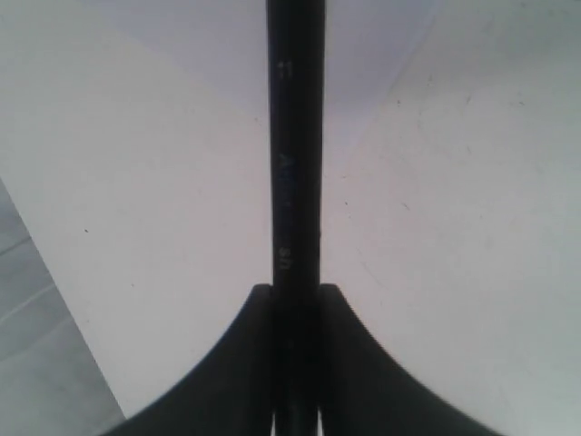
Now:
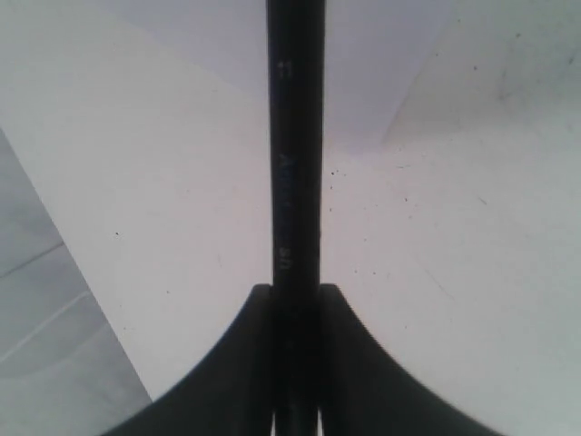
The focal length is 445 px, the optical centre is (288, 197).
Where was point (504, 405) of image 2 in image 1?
[427, 380]
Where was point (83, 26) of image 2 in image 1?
[65, 37]
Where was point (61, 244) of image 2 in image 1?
[27, 240]
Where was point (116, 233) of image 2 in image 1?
[85, 230]
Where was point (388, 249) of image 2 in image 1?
[334, 245]
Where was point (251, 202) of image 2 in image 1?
[216, 202]
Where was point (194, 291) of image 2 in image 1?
[159, 284]
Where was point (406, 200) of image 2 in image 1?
[349, 204]
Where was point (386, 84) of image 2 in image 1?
[334, 107]
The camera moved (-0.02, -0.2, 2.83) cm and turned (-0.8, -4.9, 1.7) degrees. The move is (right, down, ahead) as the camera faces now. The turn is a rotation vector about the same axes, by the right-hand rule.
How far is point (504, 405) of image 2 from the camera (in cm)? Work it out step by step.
Match in image 1: (427, 380)
Lens distortion: small
Without the rotation = (427, 380) rotated by (0.8, 4.9, -1.7) degrees = (475, 374)
Parallax in y = 374 - 405 = -31 px
Pixels from centre = 374 - 197 = 177 px
Depth = (focal length · move down - pixels from centre · move ahead) / parallax = (445 · (-0.2) - 177 · 2.83) / (-31) = (-89 - 500.91) / (-31) = -589.91 / (-31) = 19.0 cm
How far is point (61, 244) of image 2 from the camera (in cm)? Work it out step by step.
Match in image 1: (27, 240)
Lens distortion: small
Without the rotation = (27, 240) rotated by (0.8, 4.9, -1.7) degrees = (77, 239)
Parallax in x = 77 - 61 = 16 px
Pixels from centre = 77 - 288 = -211 px
Depth = (focal length · move right - pixels from centre · move ahead) / parallax = (445 · (-0.02) - (-211) · 2.83) / 16 = (-8.9 - (-597.13)) / 16 = 588.23 / 16 = 36.8 cm
